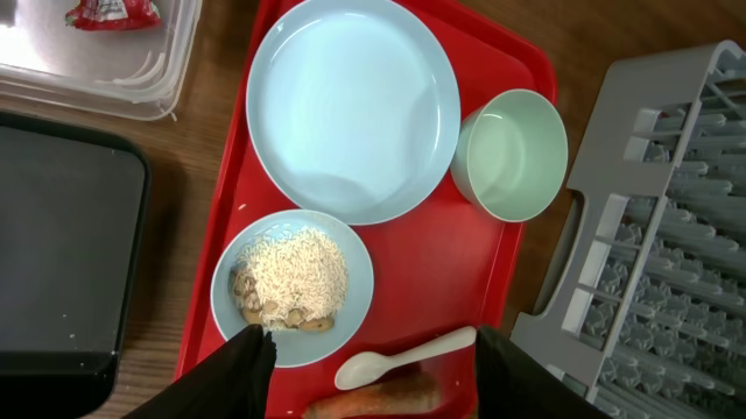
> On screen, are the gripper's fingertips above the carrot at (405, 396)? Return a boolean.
True.
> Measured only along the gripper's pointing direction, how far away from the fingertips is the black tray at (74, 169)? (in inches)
6.7 inches more.
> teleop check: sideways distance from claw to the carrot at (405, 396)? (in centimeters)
I'd say 3.0 centimeters right.
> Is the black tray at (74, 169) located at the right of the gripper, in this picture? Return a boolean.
false
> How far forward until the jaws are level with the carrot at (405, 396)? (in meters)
0.170 meters in the pointing direction.
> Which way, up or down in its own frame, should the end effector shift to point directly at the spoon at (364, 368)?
Shift down.
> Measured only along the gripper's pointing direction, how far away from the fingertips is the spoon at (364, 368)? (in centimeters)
Approx. 17.6 centimeters.
